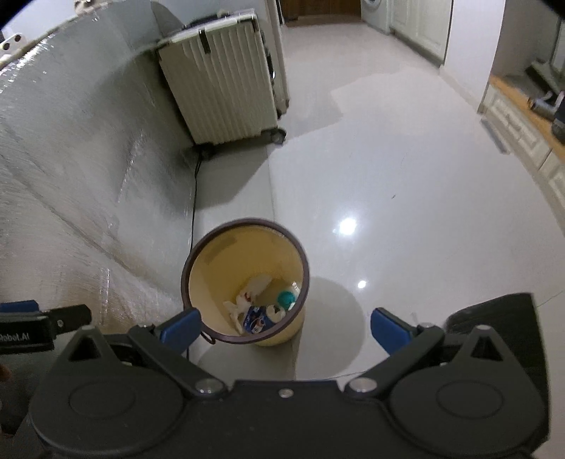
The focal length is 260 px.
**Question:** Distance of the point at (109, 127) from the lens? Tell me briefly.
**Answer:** Depth: 0.431 metres.

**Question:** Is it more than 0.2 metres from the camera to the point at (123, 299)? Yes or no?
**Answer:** yes

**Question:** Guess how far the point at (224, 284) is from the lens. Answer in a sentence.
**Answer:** It's about 0.644 metres away.

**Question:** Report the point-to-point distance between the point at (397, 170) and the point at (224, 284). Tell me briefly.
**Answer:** Close to 0.720 metres.

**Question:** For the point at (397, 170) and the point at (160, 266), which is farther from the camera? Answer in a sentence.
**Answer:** The point at (397, 170) is further away.

